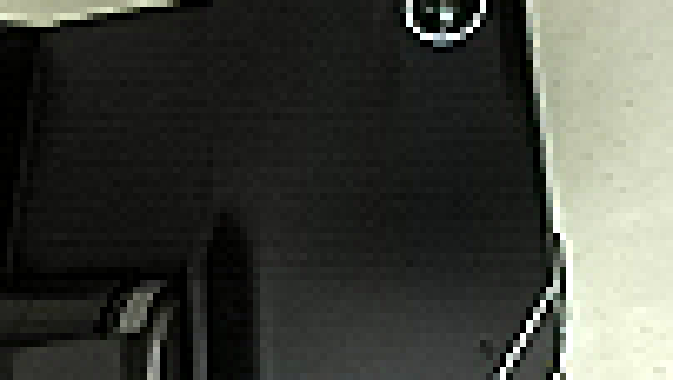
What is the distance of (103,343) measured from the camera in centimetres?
31.4

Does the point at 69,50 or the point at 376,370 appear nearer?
the point at 376,370

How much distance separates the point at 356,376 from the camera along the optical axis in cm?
40.3

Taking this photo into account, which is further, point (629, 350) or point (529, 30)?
point (629, 350)

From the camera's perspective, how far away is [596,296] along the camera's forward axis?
2.190ft

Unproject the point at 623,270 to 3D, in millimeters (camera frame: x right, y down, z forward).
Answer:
(294, 84, 668)

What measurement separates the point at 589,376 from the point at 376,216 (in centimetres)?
37.3

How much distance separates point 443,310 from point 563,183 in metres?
0.331

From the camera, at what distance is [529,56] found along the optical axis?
17.56 inches

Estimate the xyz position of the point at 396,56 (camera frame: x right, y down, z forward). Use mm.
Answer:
(42, -95, 447)

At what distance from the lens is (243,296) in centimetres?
41.1

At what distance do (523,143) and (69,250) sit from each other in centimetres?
35.7

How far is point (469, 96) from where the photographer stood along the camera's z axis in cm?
44.1

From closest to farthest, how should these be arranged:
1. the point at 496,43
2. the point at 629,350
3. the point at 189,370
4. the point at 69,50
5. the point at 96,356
the point at 96,356 < the point at 189,370 < the point at 496,43 < the point at 69,50 < the point at 629,350

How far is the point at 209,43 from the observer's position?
460 mm

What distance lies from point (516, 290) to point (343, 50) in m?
0.206

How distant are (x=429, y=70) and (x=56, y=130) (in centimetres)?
32.1

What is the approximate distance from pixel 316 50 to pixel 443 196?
14.1 centimetres

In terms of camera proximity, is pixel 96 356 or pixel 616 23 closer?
pixel 96 356

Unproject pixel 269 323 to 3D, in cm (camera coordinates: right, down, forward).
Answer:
(-4.6, 9.1, 40.7)

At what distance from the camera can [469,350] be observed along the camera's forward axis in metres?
0.407

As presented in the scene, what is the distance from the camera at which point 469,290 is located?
415 millimetres

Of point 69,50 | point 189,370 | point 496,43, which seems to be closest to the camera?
point 189,370
